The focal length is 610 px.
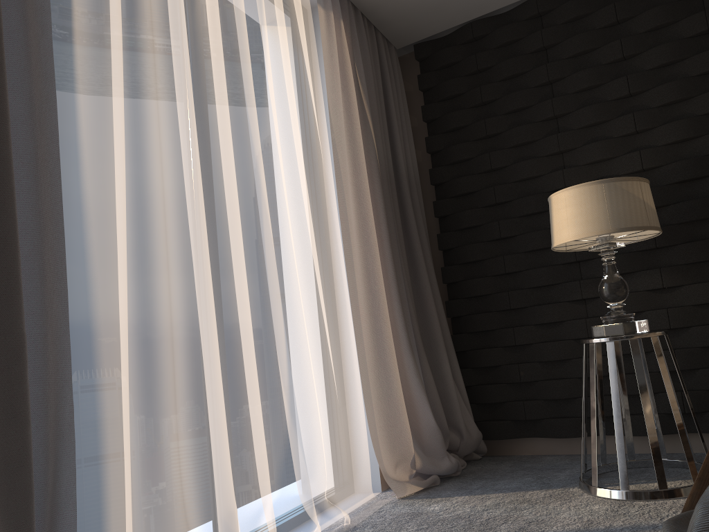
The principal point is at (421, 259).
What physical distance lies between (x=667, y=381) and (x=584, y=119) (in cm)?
147

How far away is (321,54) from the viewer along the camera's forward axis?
3.21 m

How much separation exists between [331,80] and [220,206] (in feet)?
3.82

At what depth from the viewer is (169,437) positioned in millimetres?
1634

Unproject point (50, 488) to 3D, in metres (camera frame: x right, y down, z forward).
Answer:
(-0.73, 0.45, 1.19)

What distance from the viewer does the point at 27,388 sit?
43.8 inches

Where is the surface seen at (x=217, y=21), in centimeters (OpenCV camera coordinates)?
(-69, -81, 208)

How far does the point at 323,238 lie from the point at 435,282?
39.9 inches

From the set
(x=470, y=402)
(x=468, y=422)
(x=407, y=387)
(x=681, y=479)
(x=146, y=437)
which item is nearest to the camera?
(x=146, y=437)

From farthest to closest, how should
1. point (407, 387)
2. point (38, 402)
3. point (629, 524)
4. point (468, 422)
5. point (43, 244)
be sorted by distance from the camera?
point (468, 422) → point (407, 387) → point (629, 524) → point (43, 244) → point (38, 402)

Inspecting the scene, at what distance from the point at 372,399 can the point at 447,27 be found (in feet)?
7.29

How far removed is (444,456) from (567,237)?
1218 millimetres

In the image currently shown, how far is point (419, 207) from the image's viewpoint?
3577 mm

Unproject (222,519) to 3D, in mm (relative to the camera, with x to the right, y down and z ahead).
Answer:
(-570, 742, 1744)

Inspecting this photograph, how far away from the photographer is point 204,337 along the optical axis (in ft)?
5.83

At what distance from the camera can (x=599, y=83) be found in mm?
3179

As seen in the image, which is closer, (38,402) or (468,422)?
(38,402)

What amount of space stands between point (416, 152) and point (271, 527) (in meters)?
2.45

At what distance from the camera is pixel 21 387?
3.61ft

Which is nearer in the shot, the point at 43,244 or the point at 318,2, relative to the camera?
the point at 43,244

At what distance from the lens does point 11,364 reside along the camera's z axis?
43.2 inches

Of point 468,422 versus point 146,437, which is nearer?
point 146,437

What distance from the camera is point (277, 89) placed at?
249 cm
